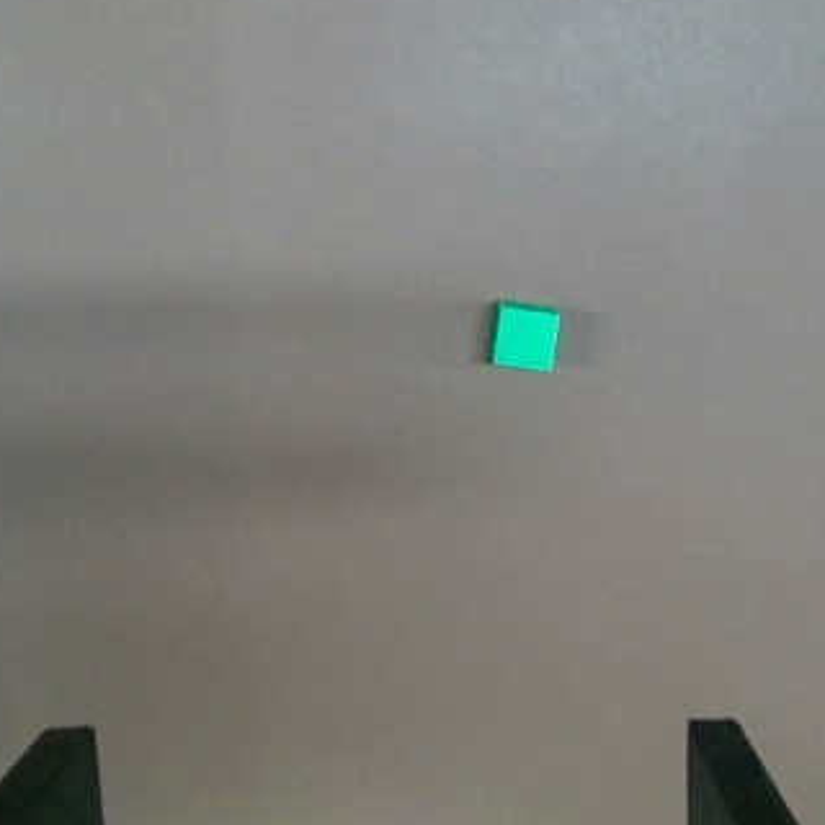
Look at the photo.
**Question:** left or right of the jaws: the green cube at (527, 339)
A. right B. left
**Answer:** A

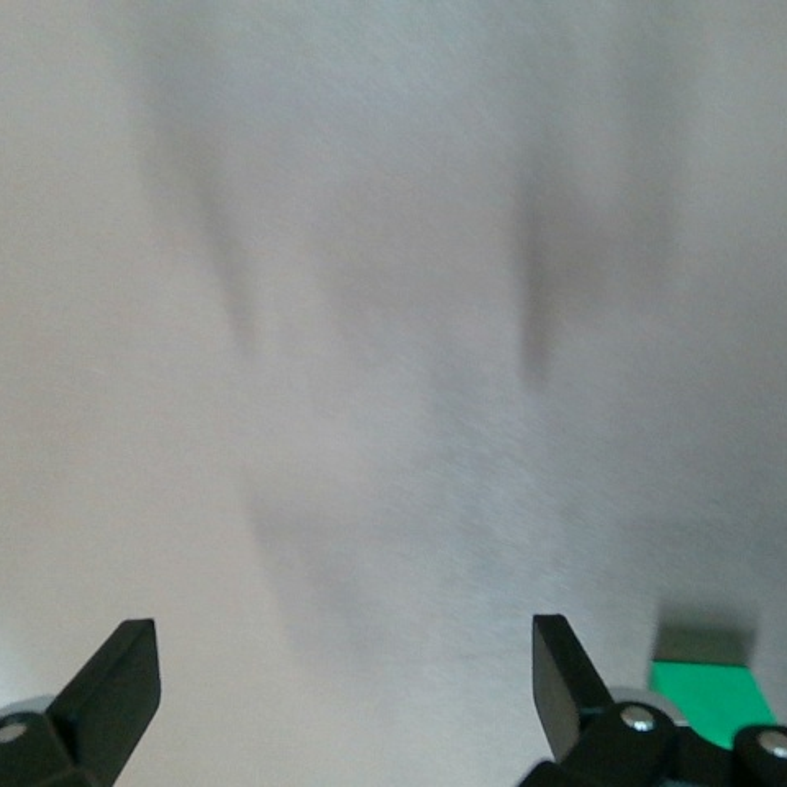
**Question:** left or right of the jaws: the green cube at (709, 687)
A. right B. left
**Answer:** A

